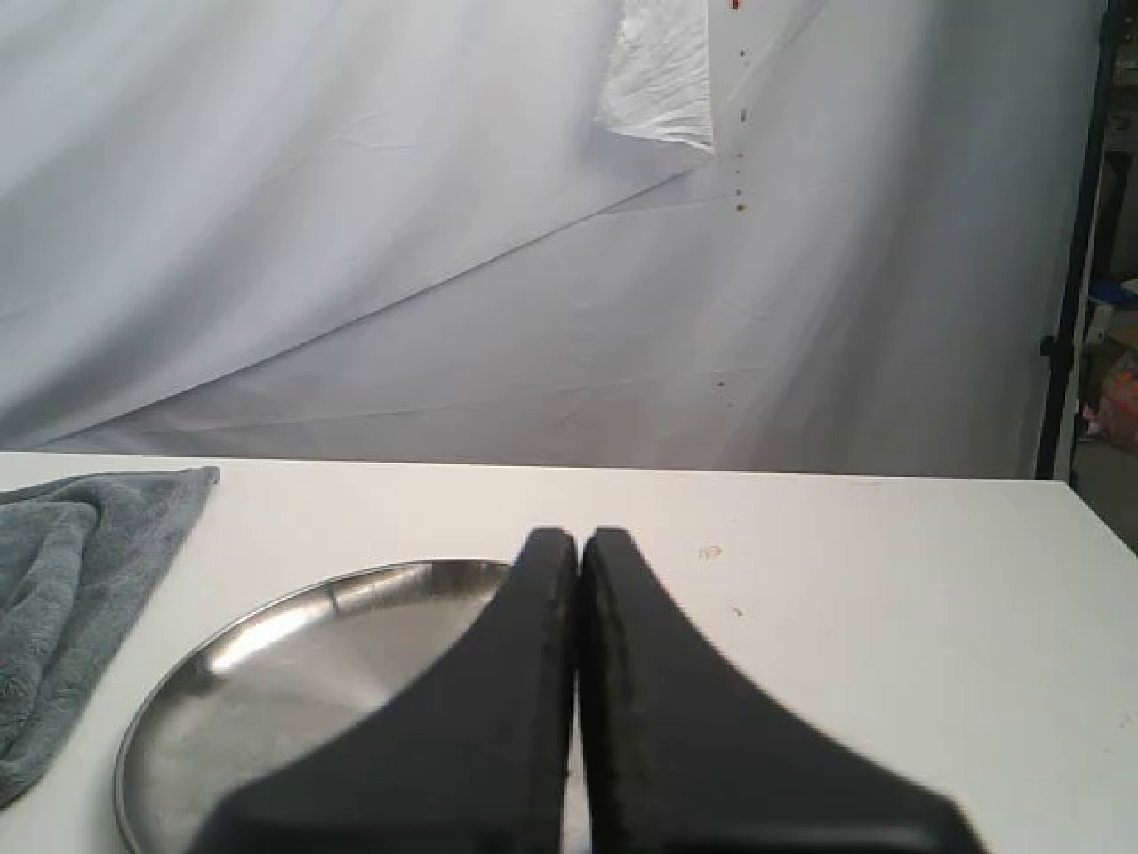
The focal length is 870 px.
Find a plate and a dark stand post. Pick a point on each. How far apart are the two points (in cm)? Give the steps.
Plate: at (267, 692), depth ≈ 45.7 cm
Dark stand post: at (1073, 267), depth ≈ 118.8 cm
Difference in the image plane ≈ 89.4 cm
Depth difference = 118.8 - 45.7 = 73.1 cm
Straight-line distance = √(difference in the image plane² + depth difference²) = √(89.4² + 73.1²) = 115.5 cm
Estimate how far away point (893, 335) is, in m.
1.254
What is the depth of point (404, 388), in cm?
127.2
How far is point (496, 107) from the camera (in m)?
1.134
